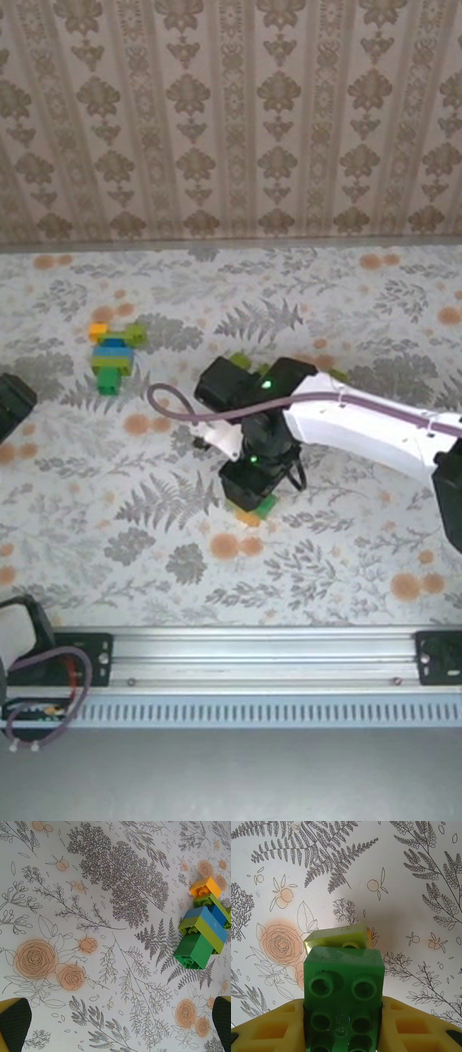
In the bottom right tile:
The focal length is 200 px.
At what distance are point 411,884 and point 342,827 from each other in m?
0.061

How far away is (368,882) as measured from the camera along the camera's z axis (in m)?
0.141

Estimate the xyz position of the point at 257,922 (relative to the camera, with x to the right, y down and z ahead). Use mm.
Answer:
(-76, -12, 163)

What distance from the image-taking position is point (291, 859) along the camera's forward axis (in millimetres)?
141

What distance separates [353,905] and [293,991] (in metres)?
0.100

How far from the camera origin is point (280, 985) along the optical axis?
0.182 meters

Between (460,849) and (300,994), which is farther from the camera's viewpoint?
(300,994)

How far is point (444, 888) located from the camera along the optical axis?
0.445 ft

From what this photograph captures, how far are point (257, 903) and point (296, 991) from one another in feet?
0.284

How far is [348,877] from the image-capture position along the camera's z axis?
0.463ft

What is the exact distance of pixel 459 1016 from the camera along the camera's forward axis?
6.63 inches

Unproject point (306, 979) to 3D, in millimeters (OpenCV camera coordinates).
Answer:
(-16, 17, 77)

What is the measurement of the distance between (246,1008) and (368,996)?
0.175 m

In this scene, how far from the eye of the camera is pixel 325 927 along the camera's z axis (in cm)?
15.7

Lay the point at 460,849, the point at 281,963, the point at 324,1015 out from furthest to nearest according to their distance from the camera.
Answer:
1. the point at 281,963
2. the point at 460,849
3. the point at 324,1015

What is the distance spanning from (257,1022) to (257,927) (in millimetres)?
112

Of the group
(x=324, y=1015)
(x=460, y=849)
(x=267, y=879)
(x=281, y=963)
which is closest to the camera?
(x=324, y=1015)

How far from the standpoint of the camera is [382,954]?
0.519 ft

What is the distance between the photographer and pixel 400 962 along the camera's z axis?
6.24 inches

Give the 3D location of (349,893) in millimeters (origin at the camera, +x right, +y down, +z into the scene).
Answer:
(2, -32, 145)

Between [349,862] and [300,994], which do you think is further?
[300,994]

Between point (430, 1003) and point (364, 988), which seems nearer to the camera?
point (364, 988)
